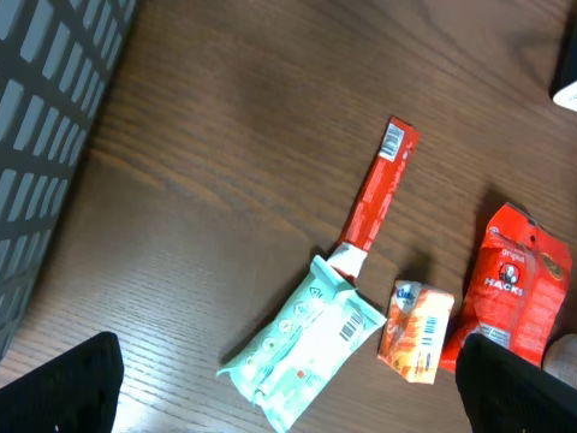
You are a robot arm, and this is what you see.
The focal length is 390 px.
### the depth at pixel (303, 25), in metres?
0.346 metres

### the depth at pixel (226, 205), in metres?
0.335 metres

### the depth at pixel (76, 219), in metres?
0.315 metres

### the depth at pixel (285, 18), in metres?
0.344 metres

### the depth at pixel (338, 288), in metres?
0.330 metres

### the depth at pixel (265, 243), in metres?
0.340 metres

